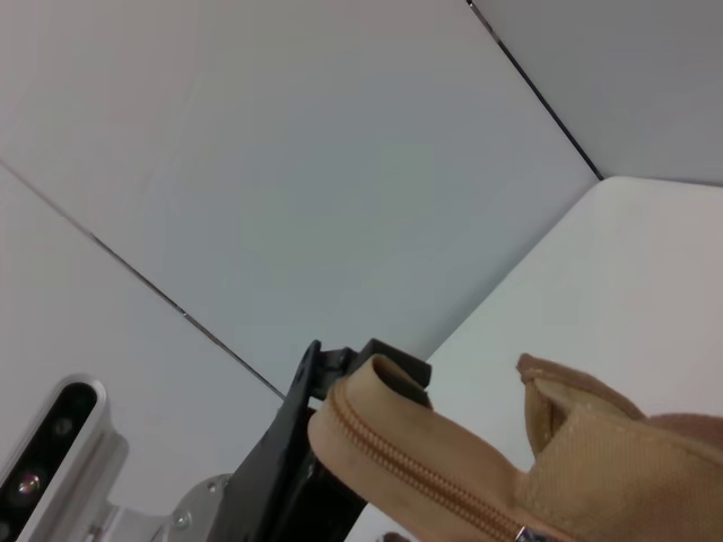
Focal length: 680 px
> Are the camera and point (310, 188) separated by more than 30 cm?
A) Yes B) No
A) Yes
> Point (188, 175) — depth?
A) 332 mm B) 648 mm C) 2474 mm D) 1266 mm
B) 648 mm
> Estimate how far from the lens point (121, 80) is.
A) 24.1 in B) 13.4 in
A) 24.1 in
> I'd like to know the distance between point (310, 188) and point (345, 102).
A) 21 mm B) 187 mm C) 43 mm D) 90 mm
D) 90 mm
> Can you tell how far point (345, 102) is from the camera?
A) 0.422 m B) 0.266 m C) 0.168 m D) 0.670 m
D) 0.670 m
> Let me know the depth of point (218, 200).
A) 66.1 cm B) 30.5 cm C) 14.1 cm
A) 66.1 cm
